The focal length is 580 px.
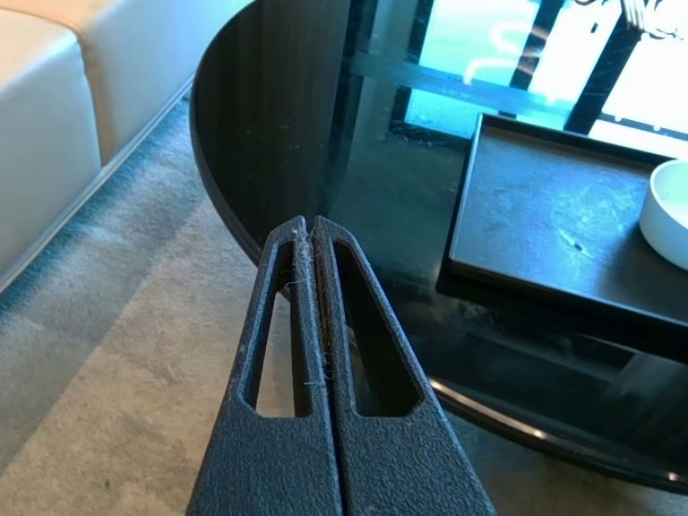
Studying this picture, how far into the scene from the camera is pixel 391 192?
0.586m

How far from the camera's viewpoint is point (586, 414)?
440 mm

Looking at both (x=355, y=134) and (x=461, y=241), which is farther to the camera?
(x=355, y=134)

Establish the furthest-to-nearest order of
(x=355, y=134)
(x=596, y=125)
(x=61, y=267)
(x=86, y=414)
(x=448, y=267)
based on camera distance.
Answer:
(x=61, y=267) → (x=86, y=414) → (x=596, y=125) → (x=355, y=134) → (x=448, y=267)

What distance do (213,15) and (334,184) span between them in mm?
862

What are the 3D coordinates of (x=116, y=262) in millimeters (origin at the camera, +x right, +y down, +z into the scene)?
(-426, 10, 1044)

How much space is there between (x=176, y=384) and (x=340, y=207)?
48.6 cm

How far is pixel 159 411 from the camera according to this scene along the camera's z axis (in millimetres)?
850

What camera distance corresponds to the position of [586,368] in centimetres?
46.9

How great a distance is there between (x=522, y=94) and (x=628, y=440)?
457 mm

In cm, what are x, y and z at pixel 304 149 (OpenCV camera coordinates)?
(-4.4, -11.4, 61.5)

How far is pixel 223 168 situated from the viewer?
575 mm

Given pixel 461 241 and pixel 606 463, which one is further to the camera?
pixel 461 241

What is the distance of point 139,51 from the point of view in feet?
3.262

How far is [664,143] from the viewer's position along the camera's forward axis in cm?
71.3

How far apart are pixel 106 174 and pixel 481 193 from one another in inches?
29.24

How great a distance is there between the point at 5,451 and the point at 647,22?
3.695ft

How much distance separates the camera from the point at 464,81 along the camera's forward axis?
2.493 feet

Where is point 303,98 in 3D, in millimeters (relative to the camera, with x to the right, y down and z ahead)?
(-50, -186, 685)

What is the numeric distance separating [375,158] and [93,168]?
61.3 centimetres

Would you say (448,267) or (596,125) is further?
(596,125)

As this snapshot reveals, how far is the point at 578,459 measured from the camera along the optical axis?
41.9 centimetres

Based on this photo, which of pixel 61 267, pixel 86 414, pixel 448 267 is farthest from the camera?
pixel 61 267
